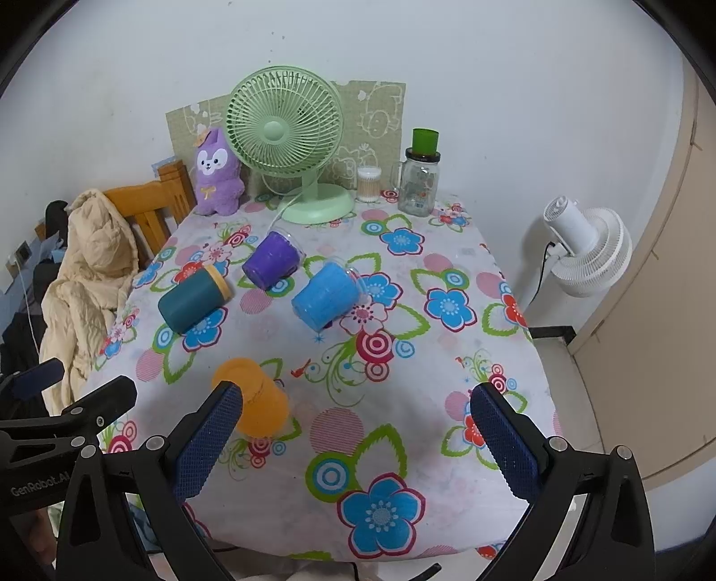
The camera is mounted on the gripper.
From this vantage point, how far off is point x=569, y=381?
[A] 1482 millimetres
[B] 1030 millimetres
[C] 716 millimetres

B

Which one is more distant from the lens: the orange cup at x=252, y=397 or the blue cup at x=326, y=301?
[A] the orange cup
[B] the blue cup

B

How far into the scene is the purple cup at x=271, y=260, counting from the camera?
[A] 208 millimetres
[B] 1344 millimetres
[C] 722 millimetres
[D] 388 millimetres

D

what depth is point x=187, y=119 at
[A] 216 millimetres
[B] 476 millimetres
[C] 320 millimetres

B

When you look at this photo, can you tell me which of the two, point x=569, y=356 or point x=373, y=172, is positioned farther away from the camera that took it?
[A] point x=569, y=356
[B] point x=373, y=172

A

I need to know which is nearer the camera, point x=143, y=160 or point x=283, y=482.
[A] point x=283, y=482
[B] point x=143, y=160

A

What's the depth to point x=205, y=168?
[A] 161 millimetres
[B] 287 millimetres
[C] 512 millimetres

C

